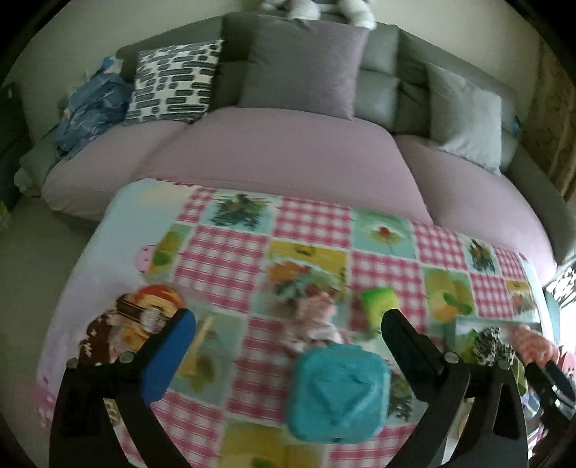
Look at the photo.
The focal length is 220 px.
- the black-and-white patterned pillow located at x=172, y=83 depth estimate (inches): 22.9
- farther from lens, the loose teal square sponge located at x=338, y=392 or the patchwork cloth located at x=309, y=230: patchwork cloth
- nearest pick (the spot at x=120, y=133, the spot at x=312, y=196): spot at x=312, y=196
- depth of the spot at x=308, y=363 (inches): 6.0
- the spot at x=285, y=259 range from camera (inches): 12.1
- camera depth of the spot at x=119, y=178 (inches): 18.9
